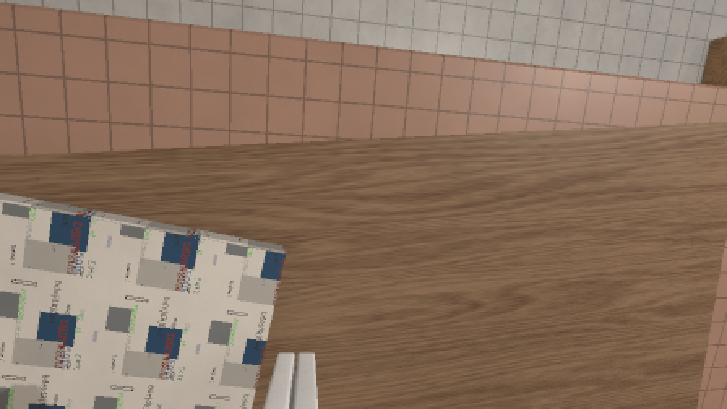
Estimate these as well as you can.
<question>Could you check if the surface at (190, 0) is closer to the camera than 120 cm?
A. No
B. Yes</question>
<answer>B</answer>
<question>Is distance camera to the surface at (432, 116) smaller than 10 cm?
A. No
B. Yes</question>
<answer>A</answer>
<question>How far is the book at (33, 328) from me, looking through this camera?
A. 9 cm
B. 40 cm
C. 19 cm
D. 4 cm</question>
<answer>C</answer>
